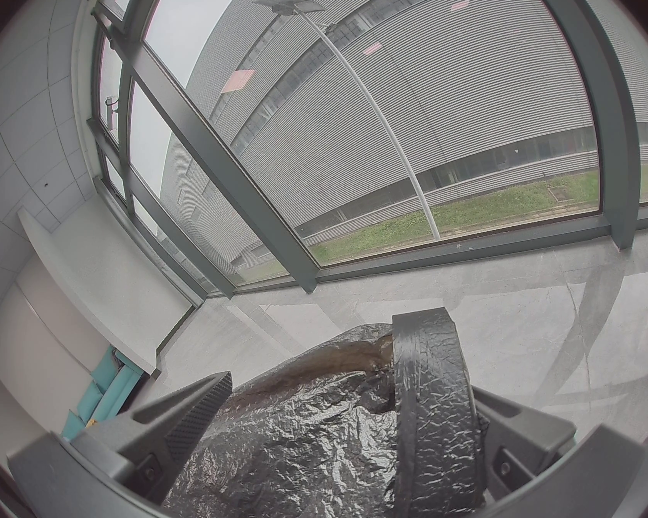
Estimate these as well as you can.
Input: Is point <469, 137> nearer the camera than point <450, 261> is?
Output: Yes
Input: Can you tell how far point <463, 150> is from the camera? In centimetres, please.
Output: About 52 cm
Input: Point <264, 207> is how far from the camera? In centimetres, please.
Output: About 105 cm
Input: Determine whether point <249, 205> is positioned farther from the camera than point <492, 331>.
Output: Yes
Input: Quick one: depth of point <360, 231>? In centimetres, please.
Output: About 94 cm
